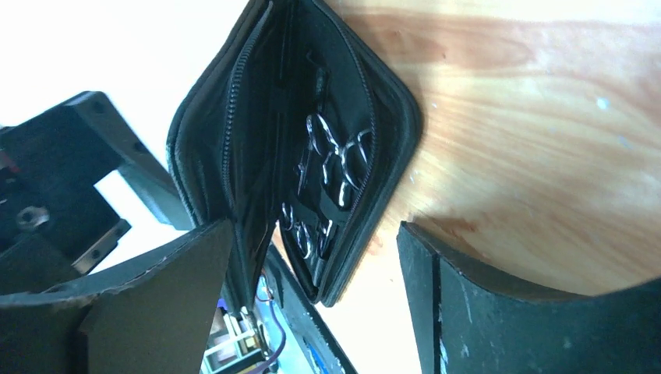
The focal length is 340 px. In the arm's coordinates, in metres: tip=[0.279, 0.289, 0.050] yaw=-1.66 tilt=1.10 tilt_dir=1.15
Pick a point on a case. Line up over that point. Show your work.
Case: at (295, 135)
Spot straight below the gripper: (353, 211)
Error right in the image ≈ -0.051 m
Error up in the image ≈ 0.020 m
Image right, in the arm's axes = (cos(yaw), sin(yaw)) = (cos(-1.66), sin(-1.66)) = (-0.089, -0.996)
Image up, in the arm's axes = (-sin(yaw), cos(yaw)) = (0.996, -0.089)
Move = error right * image right + error up * image up = -0.051 * (-0.089, -0.996) + 0.020 * (0.996, -0.089) = (0.024, 0.049) m
Target = tip + move = (0.279, 0.289) + (0.024, 0.049) = (0.303, 0.338) m
Distance to move = sqrt(0.024^2 + 0.049^2) = 0.055 m
Lined up already (within 0.02 m)? 0.055 >= 0.02, so no
